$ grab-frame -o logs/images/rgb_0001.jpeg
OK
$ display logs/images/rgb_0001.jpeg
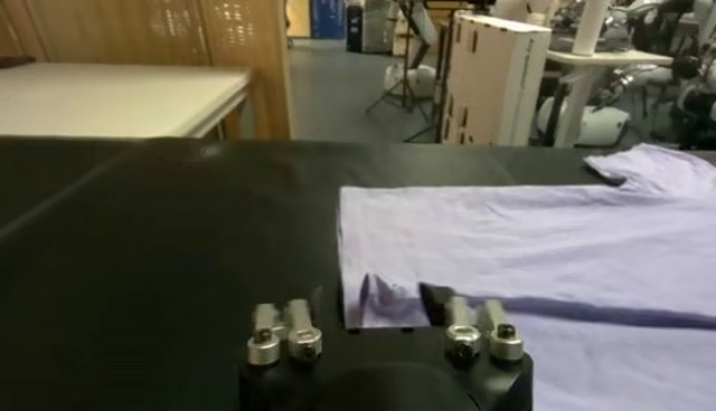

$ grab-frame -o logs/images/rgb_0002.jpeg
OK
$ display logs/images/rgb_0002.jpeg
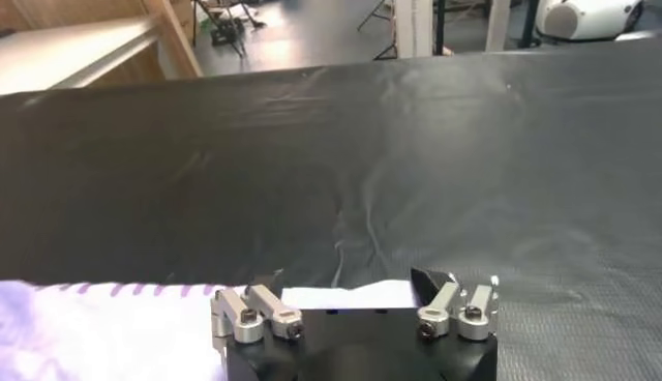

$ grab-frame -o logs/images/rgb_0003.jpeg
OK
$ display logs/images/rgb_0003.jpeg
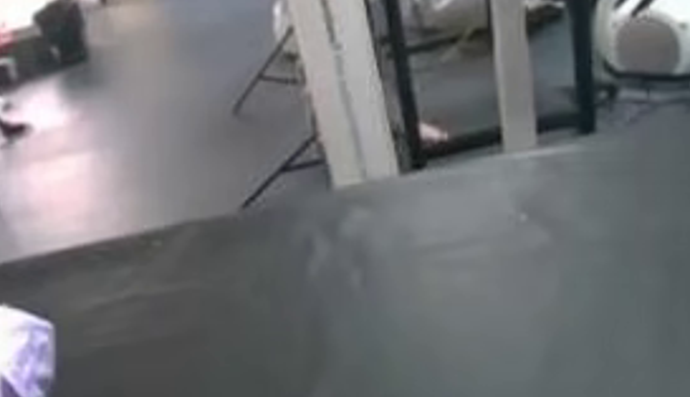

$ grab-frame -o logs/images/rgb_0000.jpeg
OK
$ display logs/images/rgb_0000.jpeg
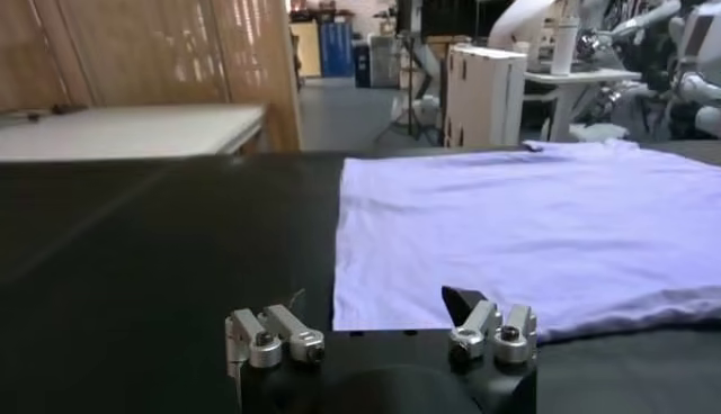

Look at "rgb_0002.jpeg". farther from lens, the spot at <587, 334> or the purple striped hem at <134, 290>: the purple striped hem at <134, 290>
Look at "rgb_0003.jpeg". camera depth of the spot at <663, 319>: 0.47 m
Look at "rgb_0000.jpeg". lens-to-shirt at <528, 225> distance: 0.42 m
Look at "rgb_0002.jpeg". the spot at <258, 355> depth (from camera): 0.14 m
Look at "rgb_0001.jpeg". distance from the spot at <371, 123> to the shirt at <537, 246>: 2.85 m
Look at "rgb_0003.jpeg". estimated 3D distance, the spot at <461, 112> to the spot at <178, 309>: 2.51 m
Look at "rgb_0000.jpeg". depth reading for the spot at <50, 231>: 0.47 m
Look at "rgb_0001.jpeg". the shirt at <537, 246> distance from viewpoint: 0.34 m
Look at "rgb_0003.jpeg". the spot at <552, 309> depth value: 0.49 m
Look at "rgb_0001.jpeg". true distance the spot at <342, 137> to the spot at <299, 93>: 1.34 m
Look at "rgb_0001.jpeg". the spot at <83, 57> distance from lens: 1.19 m
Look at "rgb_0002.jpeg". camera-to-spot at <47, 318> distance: 0.26 m
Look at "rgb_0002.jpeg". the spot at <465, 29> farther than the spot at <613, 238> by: 2.48 m
